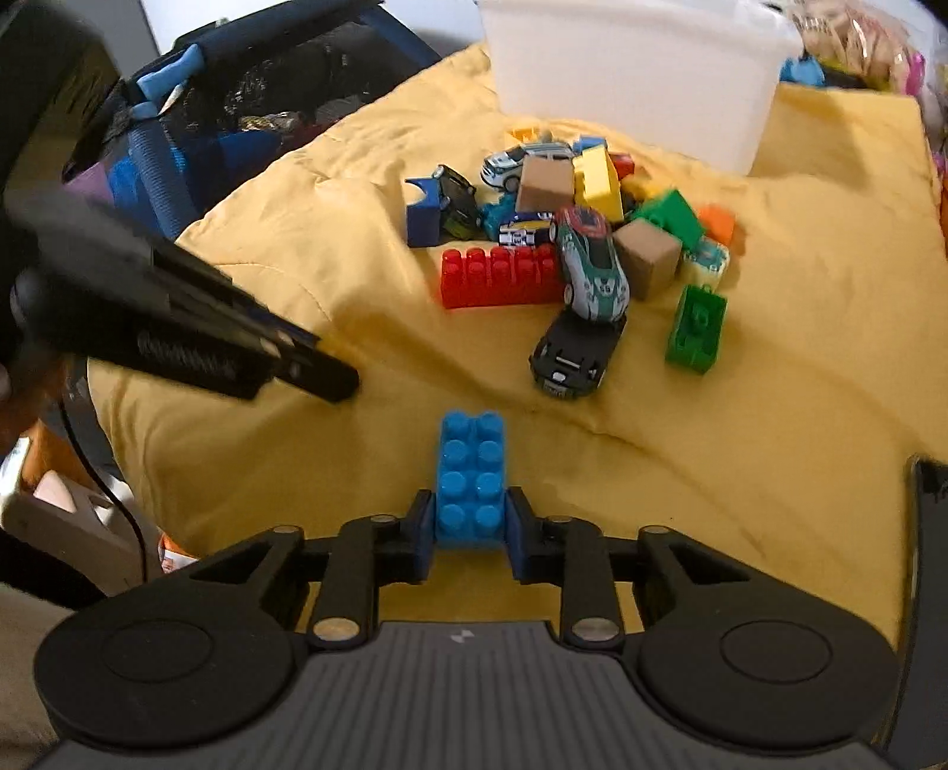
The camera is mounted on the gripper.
| the light blue brick at [470, 474] est. width (centimetres) | 2.1 |
| depth reading for the green brick at [695, 329] (centimetres) | 18.0 |
| real distance the white bin at [640, 71] to the dark bag at [237, 119] (centimetres) | 89.7 |
| which farther the black toy car at [572, 356] or the dark blue block at [422, 212] | dark blue block |
